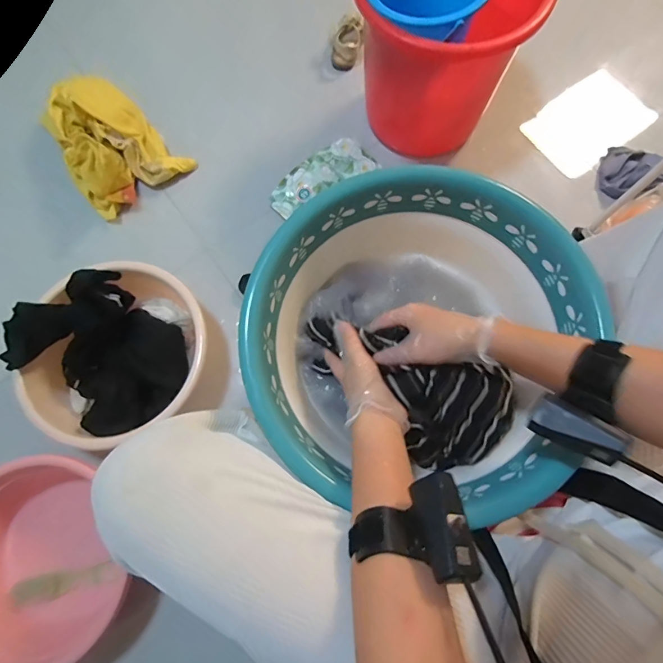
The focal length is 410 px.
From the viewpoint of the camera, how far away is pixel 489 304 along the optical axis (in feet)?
1.794

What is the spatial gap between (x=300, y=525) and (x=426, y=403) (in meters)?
0.193

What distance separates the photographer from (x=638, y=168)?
0.833m

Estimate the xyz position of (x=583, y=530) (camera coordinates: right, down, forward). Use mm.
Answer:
(218, 172, 352)

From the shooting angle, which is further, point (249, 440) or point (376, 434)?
point (249, 440)

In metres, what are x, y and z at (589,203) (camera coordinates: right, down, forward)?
(0.553, -0.274, 0.873)

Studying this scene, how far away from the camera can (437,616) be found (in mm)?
274

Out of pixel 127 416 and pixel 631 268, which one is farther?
pixel 127 416

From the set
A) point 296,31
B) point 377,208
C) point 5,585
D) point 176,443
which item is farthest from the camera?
point 296,31

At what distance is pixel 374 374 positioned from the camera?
1.345 ft

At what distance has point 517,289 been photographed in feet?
1.647

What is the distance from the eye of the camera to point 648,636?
10.32 inches

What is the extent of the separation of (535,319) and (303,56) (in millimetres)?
1583

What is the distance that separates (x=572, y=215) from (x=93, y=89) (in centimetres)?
106.3

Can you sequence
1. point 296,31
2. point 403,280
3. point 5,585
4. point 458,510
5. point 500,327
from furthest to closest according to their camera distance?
point 296,31
point 5,585
point 403,280
point 500,327
point 458,510

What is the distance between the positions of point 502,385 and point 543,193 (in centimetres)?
68.1

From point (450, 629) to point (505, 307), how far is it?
14.72 inches

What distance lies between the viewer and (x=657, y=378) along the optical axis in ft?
1.003

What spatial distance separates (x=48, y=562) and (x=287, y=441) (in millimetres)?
633

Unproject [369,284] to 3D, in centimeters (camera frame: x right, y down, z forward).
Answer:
(5.2, -6.5, 55.9)

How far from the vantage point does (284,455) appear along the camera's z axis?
38.9 centimetres

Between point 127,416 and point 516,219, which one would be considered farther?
point 127,416

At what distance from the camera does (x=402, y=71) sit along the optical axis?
28.84 inches
